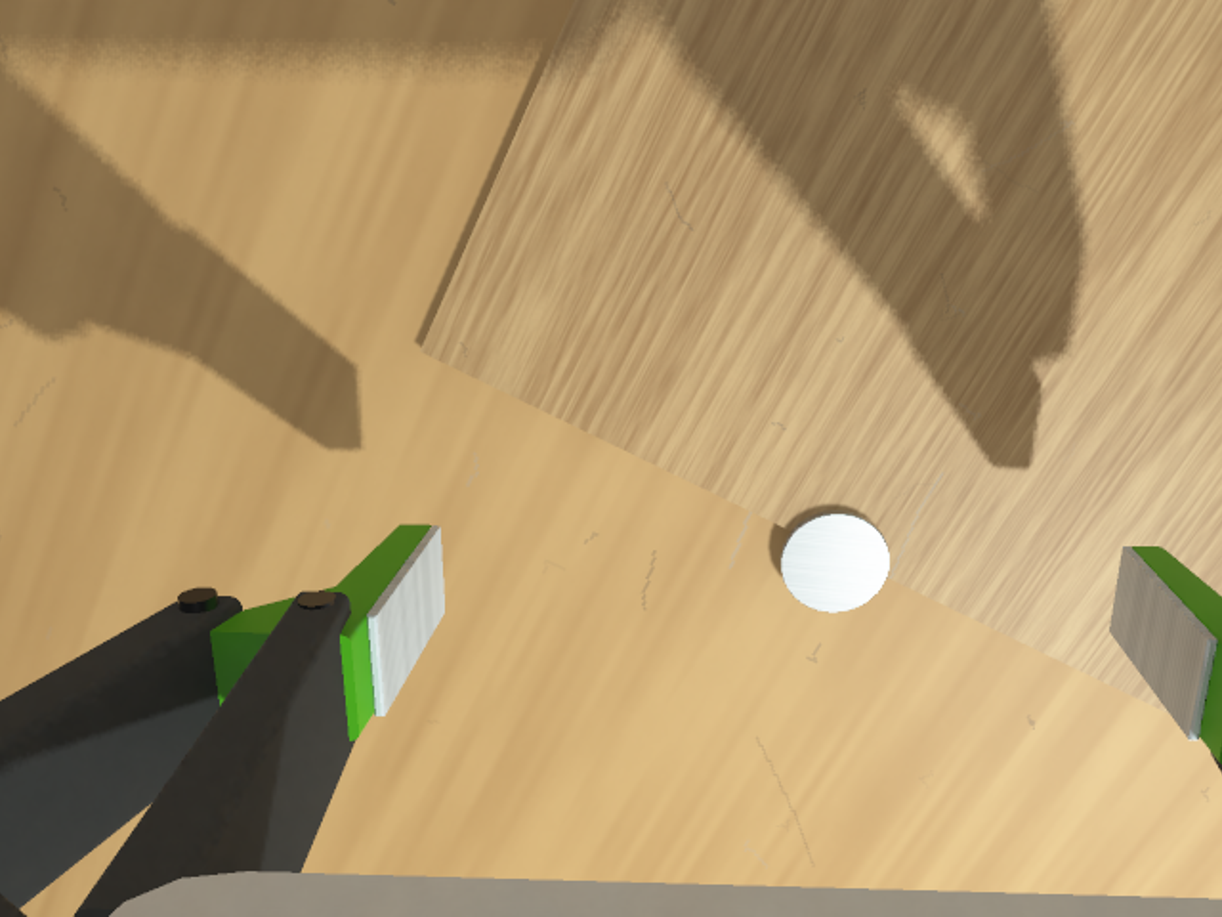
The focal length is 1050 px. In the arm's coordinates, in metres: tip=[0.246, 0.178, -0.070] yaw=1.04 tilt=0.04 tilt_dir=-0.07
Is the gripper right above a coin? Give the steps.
Coin: pixel (835, 560)
Going straight down, the gripper lands at: (770, 511)
Gap right in the picture ~ 0.012 m
Gap up in the picture ~ -0.009 m
Picture right, in the arm's axes = (cos(yaw), sin(yaw)) = (cos(1.04), sin(1.04)) = (0.506, 0.862)
Picture up, in the arm's axes = (-sin(yaw), cos(yaw)) = (-0.862, 0.506)
Move = gap right * picture right + gap up * picture up = 0.012 * (0.506, 0.862) + (-0.009) * (-0.862, 0.506) = (0.014, 0.006) m
New position = tip + move = (0.246, 0.178) + (0.014, 0.006) = (0.260, 0.184) m
Distance to move = sqrt(0.014**2 + 0.006**2) = 0.015 m
Lined up (within 0.02 m)? 0.015 < 0.02, so yes
